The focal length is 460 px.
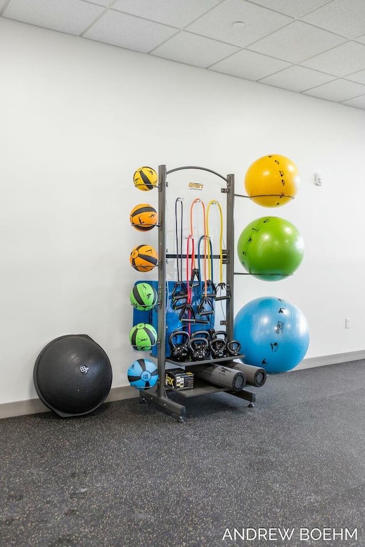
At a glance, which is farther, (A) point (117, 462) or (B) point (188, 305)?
(B) point (188, 305)

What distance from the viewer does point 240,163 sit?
458cm

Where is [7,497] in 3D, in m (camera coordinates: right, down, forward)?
(-0.87, 1.11, 2.25)

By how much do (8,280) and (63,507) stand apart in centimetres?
180

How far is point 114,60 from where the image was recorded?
3814mm

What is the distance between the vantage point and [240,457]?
275cm

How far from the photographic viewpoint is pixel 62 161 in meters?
3.62

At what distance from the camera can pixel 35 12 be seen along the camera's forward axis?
327 centimetres

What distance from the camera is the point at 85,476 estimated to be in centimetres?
249

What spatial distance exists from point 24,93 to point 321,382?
3728 millimetres

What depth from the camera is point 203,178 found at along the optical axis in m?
4.30

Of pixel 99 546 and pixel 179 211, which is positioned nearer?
pixel 99 546

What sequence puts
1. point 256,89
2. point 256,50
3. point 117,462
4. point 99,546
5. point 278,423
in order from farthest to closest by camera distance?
point 256,89
point 256,50
point 278,423
point 117,462
point 99,546

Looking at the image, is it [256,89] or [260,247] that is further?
[256,89]

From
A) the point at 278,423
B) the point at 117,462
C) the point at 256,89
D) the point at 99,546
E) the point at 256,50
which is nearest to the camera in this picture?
the point at 99,546

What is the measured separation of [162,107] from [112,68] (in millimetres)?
542

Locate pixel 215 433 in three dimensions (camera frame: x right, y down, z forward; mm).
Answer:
(225, 1102, 3125)

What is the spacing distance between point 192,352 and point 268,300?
0.87m

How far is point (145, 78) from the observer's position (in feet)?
13.0

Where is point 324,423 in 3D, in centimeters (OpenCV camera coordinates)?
(105, 110, 336)

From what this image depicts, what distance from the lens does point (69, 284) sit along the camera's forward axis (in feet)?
12.0

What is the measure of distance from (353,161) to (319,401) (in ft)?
10.1

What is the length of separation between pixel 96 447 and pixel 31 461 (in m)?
0.40
